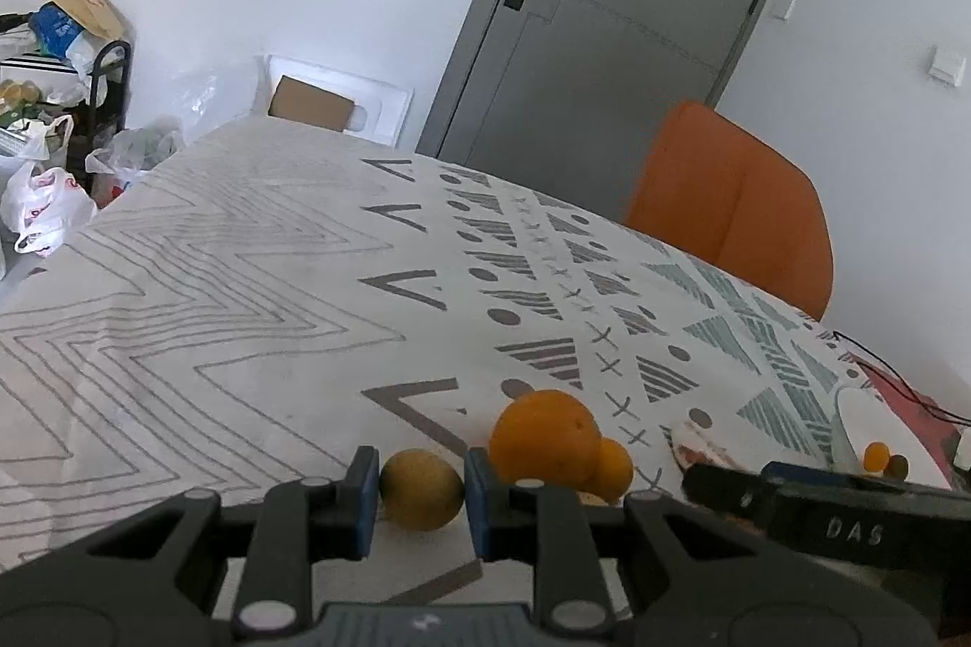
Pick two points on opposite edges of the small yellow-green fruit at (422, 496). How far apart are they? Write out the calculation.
Actual size ≈ 2.2 cm
Opposite edges: (422, 449), (422, 531)
Size in the image = 531 - 449 = 82 px
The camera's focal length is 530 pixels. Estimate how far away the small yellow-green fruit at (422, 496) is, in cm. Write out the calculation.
Depth = focal length × actual size / size in the image = 530 × 2.2 / 82 = 14.2 cm
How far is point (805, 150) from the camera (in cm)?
110.2
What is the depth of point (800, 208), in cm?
74.5
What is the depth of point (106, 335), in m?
0.179
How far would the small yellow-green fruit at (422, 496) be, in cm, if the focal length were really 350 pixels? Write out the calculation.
Depth = focal length × actual size / size in the image = 350 × 2.2 / 82 = 9.4 cm
